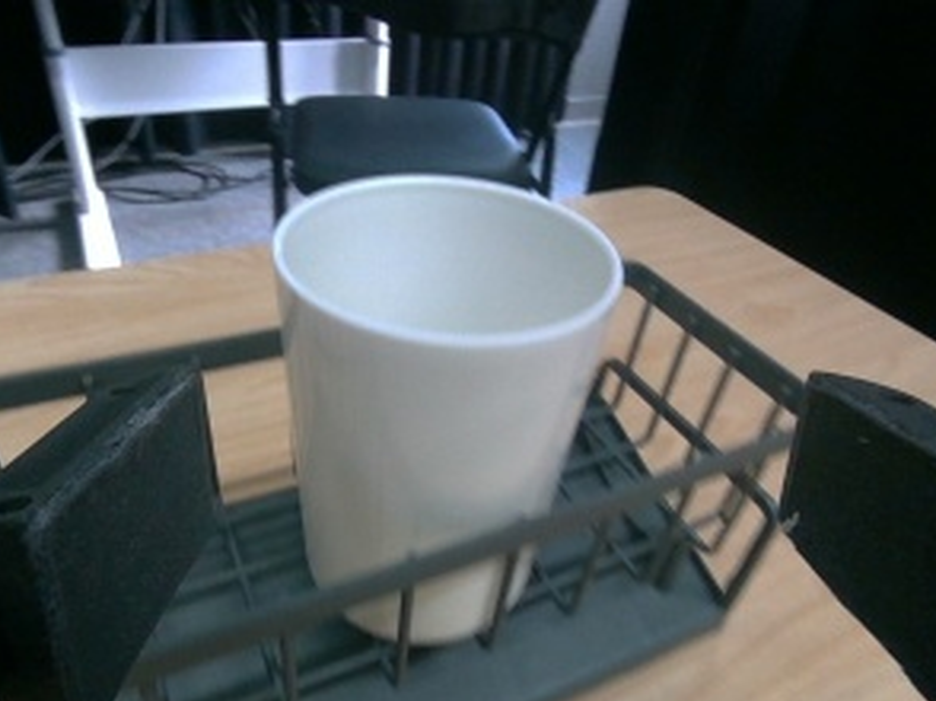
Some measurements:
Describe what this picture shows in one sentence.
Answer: A plain white cup stands in a dark wire rack on a light wooden table, between two black gripper fingers, with a dark chair behind the table.
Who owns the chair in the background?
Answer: The photo can't tell me who owns it.
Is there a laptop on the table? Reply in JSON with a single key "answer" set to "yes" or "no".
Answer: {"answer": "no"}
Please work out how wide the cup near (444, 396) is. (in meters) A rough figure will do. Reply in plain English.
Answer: Around 0.06 meters across.
